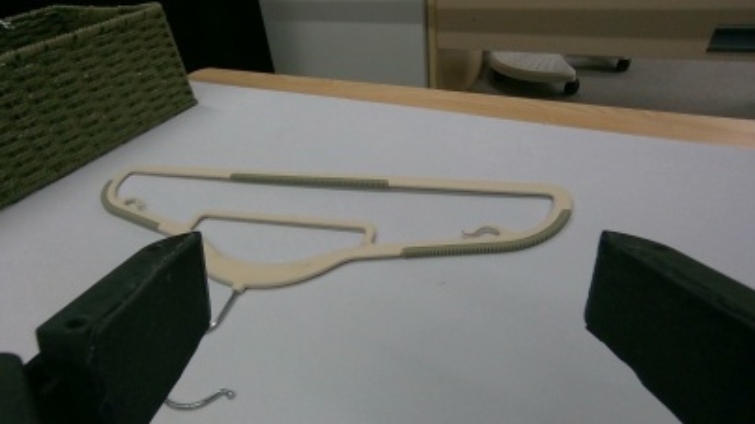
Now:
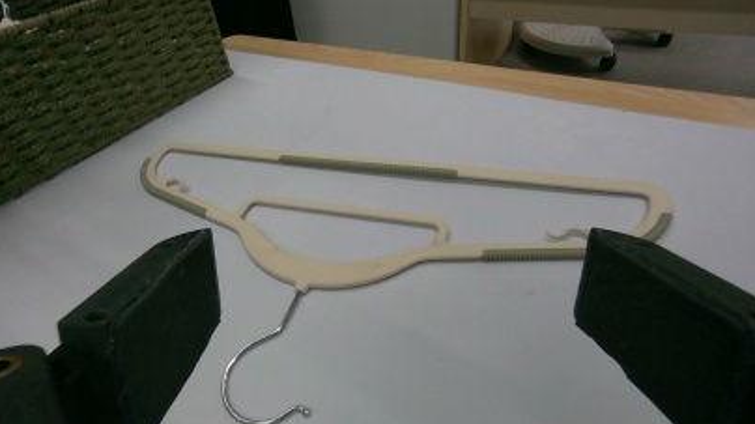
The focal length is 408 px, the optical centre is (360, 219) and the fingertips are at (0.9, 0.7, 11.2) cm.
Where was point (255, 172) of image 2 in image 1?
[207, 190]
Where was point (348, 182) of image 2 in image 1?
[291, 194]
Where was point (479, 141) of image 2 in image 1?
[412, 154]
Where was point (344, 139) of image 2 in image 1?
[292, 157]
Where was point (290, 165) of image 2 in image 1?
[240, 182]
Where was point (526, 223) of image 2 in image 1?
[445, 223]
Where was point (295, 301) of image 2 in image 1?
[231, 300]
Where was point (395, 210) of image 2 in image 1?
[330, 217]
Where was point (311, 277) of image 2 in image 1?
[247, 278]
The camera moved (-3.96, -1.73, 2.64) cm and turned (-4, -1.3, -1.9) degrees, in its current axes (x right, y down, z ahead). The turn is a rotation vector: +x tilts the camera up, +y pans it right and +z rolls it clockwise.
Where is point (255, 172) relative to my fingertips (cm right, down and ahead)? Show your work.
Same point in image 1: (207, 190)
Lens distortion: small
Corrected for the turn = (207, 190) rotated by (4, 1.3, 1.9) degrees = (218, 157)
Disparity in x = 218 − 255 = -37 px
Pixels from centre = 218 − 360 = -142 px
Depth = (focal length × move right − pixels from centre × move ahead) / disparity = (408 × (-3.96) − (-142) × 2.64) / (-37) = (-1615.68 − (-374.88)) / (-37) = -1240.8 / (-37) = 33.5 cm
Right of the camera = (x − centre x) × depth / focal length = (255 − 360) × 33.5 / 408 = -8.6 cm
Down from the camera = (y − centre y) × depth / focal length = (172 − 219) × 33.5 / 408 = -3.9 cm
From the fingertips = (right, down, depth) − fingertips = (-8.6, -3.9, 33.5) − (0.9, 0.7, 11.2) = (-9.5, -4.6, 22.3) cm
Between the fingers? no
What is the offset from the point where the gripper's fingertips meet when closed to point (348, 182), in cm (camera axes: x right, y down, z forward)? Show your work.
Same point in image 1: (291, 194)
Lens distortion: small
Corrected for the turn = (291, 194) rotated by (4, 1.3, 1.9) degrees = (301, 163)
Disparity in x = 301 − 348 = -47 px
Pixels from centre = 301 − 360 = -59 px
Depth = (focal length × move right − pixels from centre × move ahead) / disparity = (408 × (-3.96) − (-59) × 2.64) / (-47) = (-1615.68 − (-155.76)) / (-47) = -1459.92 / (-47) = 31.1 cm
Right of the camera = (x − centre x) × depth / focal length = (348 − 360) × 31.1 / 408 = -0.9 cm
Down from the camera = (y − centre y) × depth / focal length = (182 − 219) × 31.1 / 408 = -2.8 cm
From the fingertips = (right, down, depth) − fingertips = (-0.9, -2.8, 31.1) − (0.9, 0.7, 11.2) = (-1.8, -3.5, 19.9) cm
Between the fingers? no
